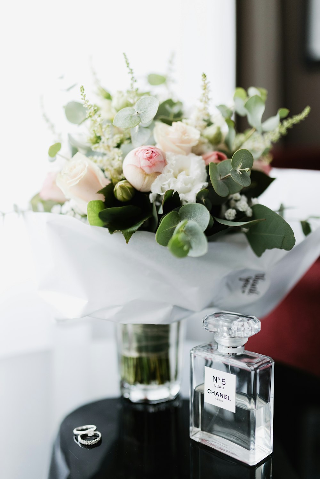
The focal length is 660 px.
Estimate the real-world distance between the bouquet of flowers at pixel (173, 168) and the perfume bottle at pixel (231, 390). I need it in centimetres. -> 21.3
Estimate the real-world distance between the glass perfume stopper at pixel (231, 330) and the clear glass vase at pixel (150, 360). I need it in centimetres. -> 14.8
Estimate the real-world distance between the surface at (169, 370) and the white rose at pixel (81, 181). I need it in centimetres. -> 23.5
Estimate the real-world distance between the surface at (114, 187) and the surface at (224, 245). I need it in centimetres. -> 12.7
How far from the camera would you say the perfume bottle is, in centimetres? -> 59.5
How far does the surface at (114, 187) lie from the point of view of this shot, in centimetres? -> 63.1
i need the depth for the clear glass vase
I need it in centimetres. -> 70.6
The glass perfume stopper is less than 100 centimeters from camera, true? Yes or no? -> Yes.
